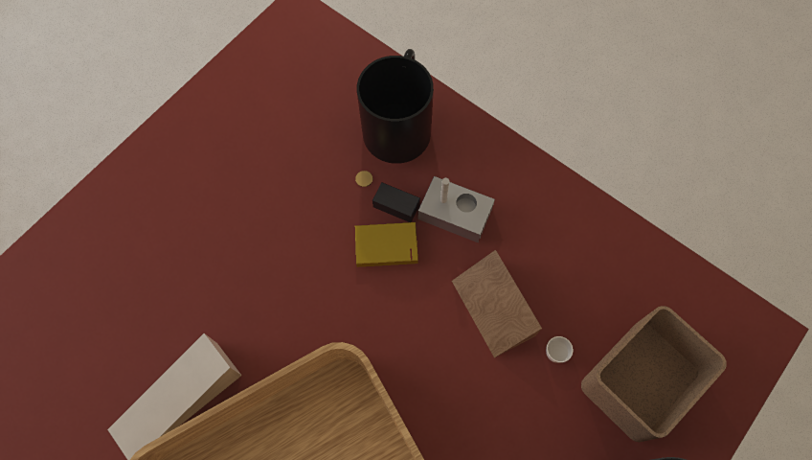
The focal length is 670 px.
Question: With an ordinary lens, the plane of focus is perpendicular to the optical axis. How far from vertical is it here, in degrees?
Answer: 69

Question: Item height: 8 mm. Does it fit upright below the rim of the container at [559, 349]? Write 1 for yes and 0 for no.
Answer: 1

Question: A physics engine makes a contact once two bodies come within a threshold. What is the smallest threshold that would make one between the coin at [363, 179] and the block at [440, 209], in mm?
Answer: 75

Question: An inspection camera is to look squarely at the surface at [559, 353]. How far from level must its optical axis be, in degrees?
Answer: 90

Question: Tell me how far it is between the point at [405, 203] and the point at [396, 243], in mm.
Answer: 52

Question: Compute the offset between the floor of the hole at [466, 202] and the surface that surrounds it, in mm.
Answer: 14

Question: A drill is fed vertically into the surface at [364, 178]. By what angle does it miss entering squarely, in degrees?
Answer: 0

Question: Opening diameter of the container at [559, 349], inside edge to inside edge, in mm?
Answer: 28

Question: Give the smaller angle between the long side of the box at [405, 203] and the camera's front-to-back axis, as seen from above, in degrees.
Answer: 65

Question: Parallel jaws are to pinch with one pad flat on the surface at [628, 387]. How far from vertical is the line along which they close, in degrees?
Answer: 0

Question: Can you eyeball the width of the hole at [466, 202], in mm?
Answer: 26

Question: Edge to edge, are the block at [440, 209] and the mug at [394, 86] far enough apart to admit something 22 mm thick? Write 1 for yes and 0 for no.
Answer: 1

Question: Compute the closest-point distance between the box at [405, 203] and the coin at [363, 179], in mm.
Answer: 17

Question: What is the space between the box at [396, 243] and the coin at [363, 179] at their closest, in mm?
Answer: 58

